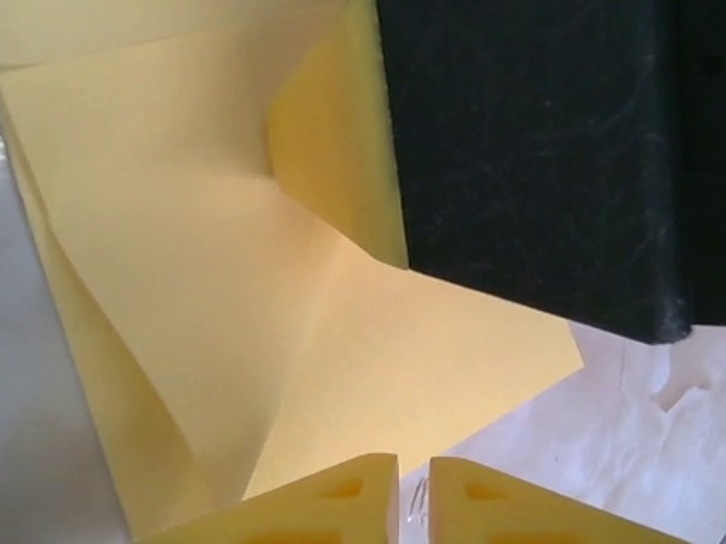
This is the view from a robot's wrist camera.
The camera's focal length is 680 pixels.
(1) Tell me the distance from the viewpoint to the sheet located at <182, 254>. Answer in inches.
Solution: 4.4 in.
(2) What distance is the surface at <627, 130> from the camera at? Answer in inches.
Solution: 2.7 in.
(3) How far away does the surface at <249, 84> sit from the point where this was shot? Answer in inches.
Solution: 4.6 in.
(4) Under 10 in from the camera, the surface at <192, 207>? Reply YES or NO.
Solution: YES.
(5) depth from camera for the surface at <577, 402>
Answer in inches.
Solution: 7.0 in.
